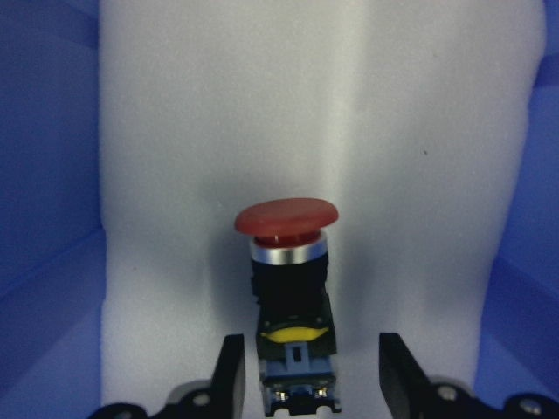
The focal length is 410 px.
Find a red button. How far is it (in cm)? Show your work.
Position in the image: (292, 222)
Edges: (235, 226), (336, 219)
Apparent size = √((336 - 235)² + (226 - 219)²) = 101 px
Actual size ≈ 4.0 cm
Depth = focal length · actual size / apparent size = 410 · 4.0 / 101 = 16.2 cm
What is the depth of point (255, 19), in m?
0.160
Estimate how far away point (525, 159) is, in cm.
16.8
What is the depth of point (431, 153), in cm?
17.1
